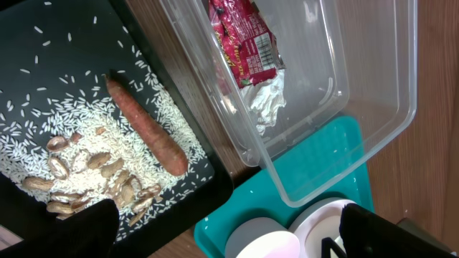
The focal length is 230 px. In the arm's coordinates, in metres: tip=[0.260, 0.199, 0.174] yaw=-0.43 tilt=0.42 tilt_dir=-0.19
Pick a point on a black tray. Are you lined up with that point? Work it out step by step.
Black tray: pixel (24, 217)
Where the gripper would land: (163, 106)
Gap right in the picture ≈ -0.143 m
Gap up in the picture ≈ -0.096 m
Picture right, in the arm's axes = (cos(yaw), sin(yaw)) = (cos(-0.43), sin(-0.43)) = (0.909, -0.417)
Picture up, in the arm's axes = (-sin(yaw), cos(yaw)) = (0.417, 0.909)
Move = gap right * picture right + gap up * picture up = -0.143 * (0.909, -0.417) + (-0.096) * (0.417, 0.909) = (-0.170, -0.028) m
Target = tip + move = (0.260, 0.199) + (-0.170, -0.028) = (0.090, 0.171) m
Distance to move = sqrt((-0.170)^2 + (-0.028)^2) = 0.172 m
Lined up (within 0.02 m)? 0.172 >= 0.02, so no
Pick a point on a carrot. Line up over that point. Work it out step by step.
Carrot: pixel (165, 147)
Where the gripper would land: (163, 106)
Gap right in the picture ≈ -0.005 m
Gap up in the picture ≈ -0.039 m
Picture right, in the arm's axes = (cos(yaw), sin(yaw)) = (cos(-0.43), sin(-0.43)) = (0.909, -0.417)
Picture up, in the arm's axes = (-sin(yaw), cos(yaw)) = (0.417, 0.909)
Move = gap right * picture right + gap up * picture up = -0.005 * (0.909, -0.417) + (-0.039) * (0.417, 0.909) = (-0.021, -0.033) m
Target = tip + move = (0.260, 0.199) + (-0.021, -0.033) = (0.239, 0.166) m
Distance to move = sqrt((-0.021)^2 + (-0.033)^2) = 0.039 m
Lined up before the move (within 0.02 m)? 0.039 >= 0.02, so no
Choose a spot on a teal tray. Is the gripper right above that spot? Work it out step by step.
Teal tray: pixel (255, 201)
Where the gripper would land: (163, 106)
Gap right in the picture ≈ 0.123 m
Gap up in the picture ≈ -0.162 m
Picture right, in the arm's axes = (cos(yaw), sin(yaw)) = (cos(-0.43), sin(-0.43)) = (0.909, -0.417)
Picture up, in the arm's axes = (-sin(yaw), cos(yaw)) = (0.417, 0.909)
Move = gap right * picture right + gap up * picture up = 0.123 * (0.909, -0.417) + (-0.162) * (0.417, 0.909) = (0.044, -0.199) m
Target = tip + move = (0.260, 0.199) + (0.044, -0.199) = (0.304, 0.000) m
Distance to move = sqrt(0.044^2 + (-0.199)^2) = 0.204 m
Lined up (within 0.02 m)? 0.204 >= 0.02, so no
